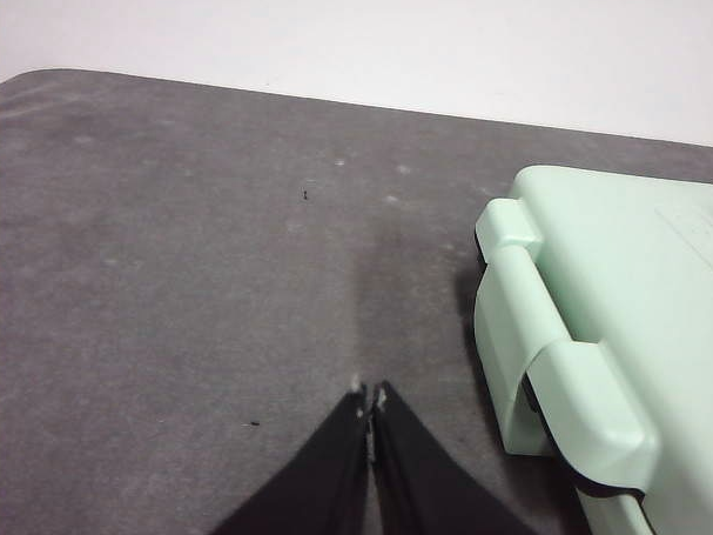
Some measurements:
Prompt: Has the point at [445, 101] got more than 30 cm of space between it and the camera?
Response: Yep.

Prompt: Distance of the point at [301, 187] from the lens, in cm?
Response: 47.1 cm.

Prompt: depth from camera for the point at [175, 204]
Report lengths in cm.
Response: 41.8 cm.

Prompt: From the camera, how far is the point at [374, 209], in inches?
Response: 17.8 in.

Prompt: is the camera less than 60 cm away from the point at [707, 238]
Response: Yep.

